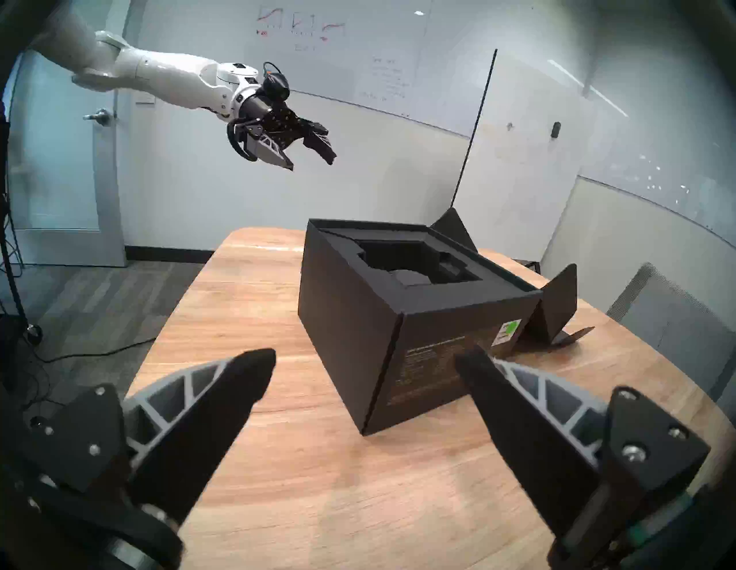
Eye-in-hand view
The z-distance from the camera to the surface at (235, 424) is 8 cm.
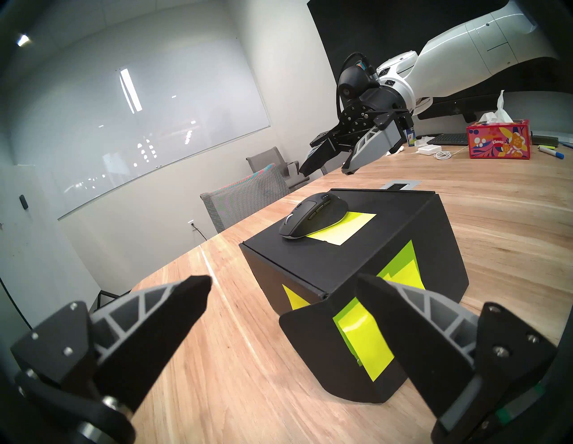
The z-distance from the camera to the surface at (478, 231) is 38 cm.
